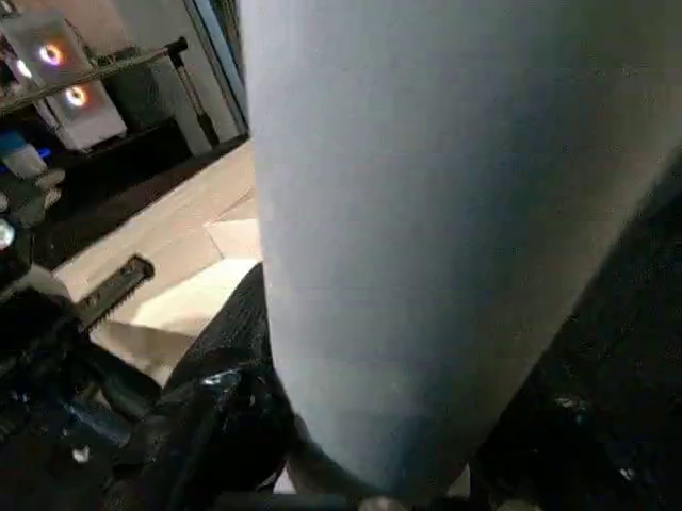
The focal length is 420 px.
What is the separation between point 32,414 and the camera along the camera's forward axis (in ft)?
0.62

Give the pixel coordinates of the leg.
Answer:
(427, 213)

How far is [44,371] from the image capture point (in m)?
0.19

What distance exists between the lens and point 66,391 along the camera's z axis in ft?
0.63
